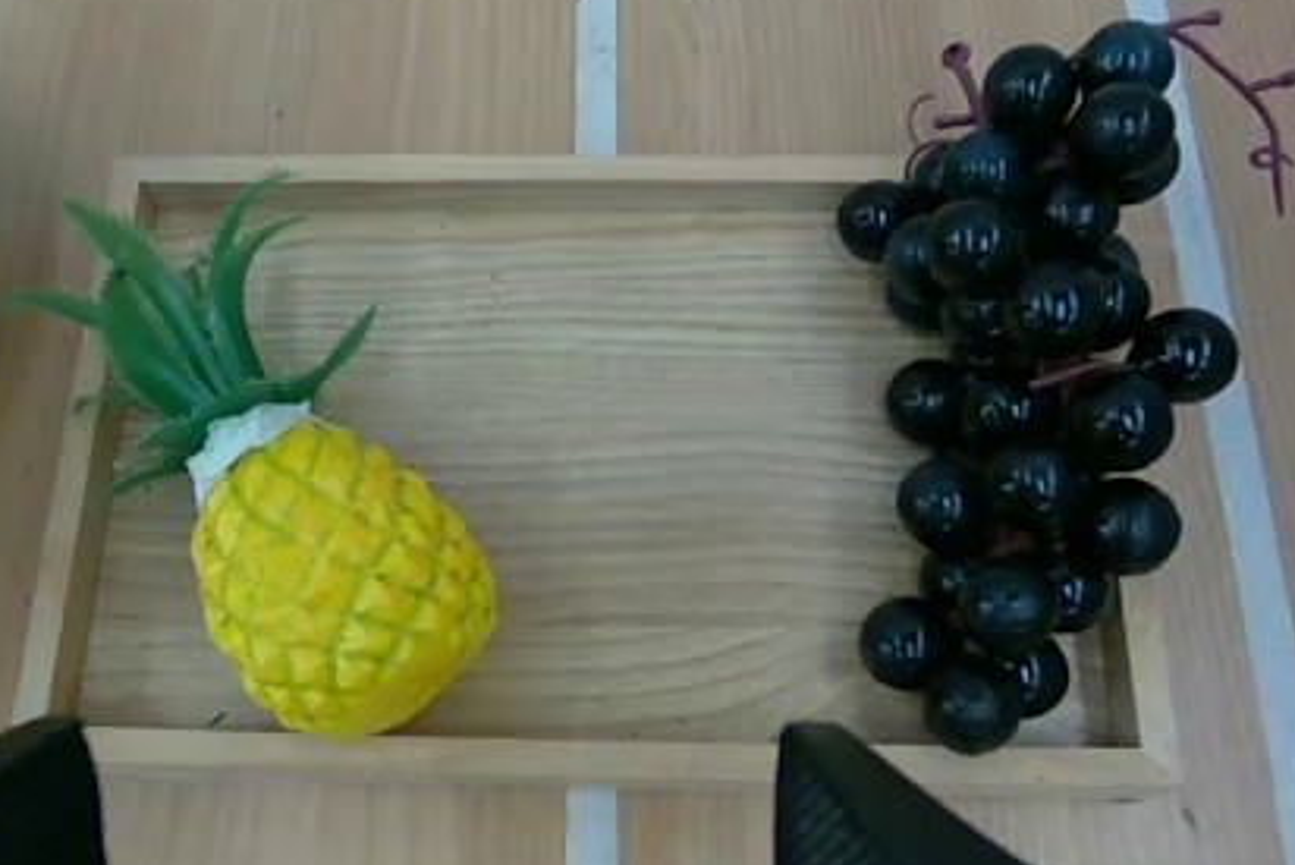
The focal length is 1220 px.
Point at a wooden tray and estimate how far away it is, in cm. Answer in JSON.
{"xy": [633, 360], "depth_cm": 31.9}
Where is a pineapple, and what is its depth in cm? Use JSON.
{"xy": [347, 586], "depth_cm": 24.2}
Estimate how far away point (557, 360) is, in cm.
32.0
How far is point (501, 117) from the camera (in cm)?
35.7
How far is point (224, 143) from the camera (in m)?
0.36
